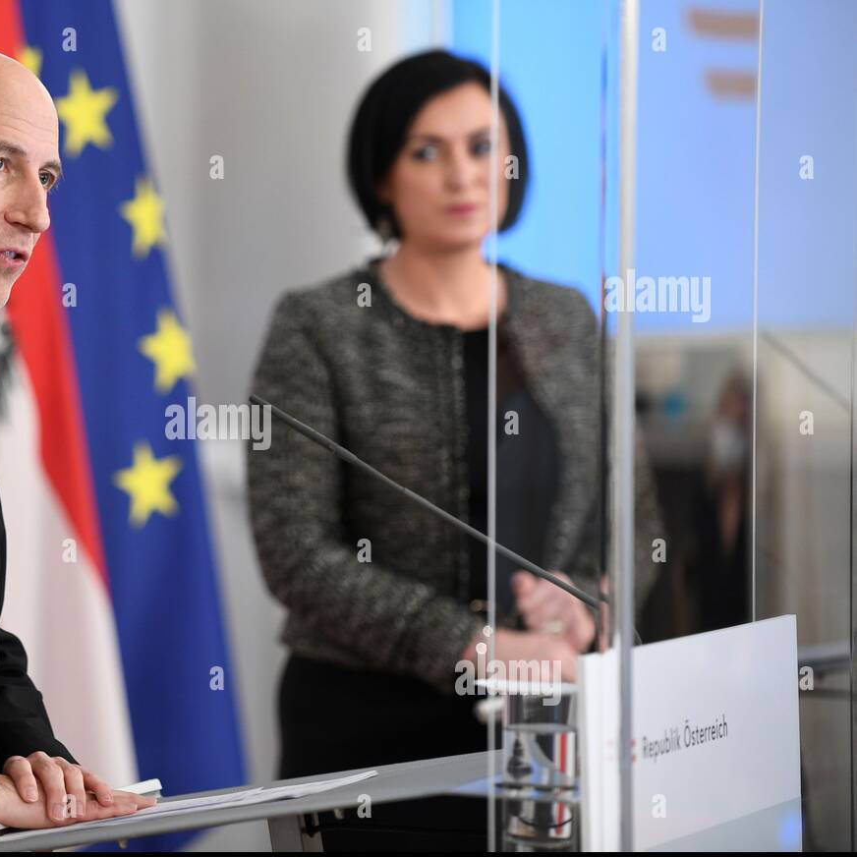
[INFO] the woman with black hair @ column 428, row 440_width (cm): 47.3
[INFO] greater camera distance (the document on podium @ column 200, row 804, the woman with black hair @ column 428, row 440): woman with black hair
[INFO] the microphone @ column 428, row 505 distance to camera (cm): 166.7
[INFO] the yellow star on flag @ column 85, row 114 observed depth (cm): 306.5
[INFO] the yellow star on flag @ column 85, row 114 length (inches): 4.9
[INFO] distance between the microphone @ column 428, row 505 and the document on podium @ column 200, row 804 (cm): 30.1
